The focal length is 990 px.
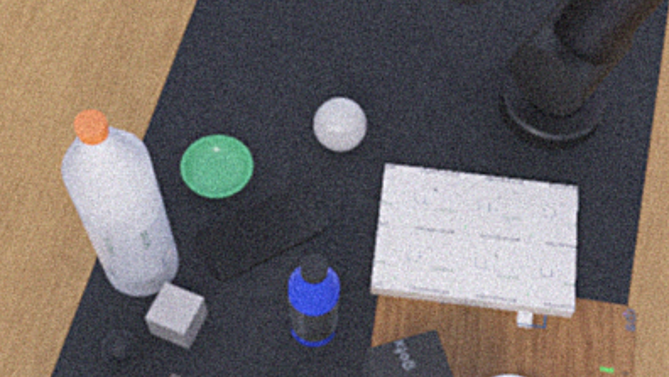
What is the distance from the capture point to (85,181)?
983 millimetres

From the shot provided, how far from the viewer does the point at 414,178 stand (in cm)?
126.1

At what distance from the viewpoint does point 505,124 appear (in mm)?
1323

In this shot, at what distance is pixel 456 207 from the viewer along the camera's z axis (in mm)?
1242

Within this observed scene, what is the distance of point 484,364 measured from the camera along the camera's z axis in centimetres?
116.2
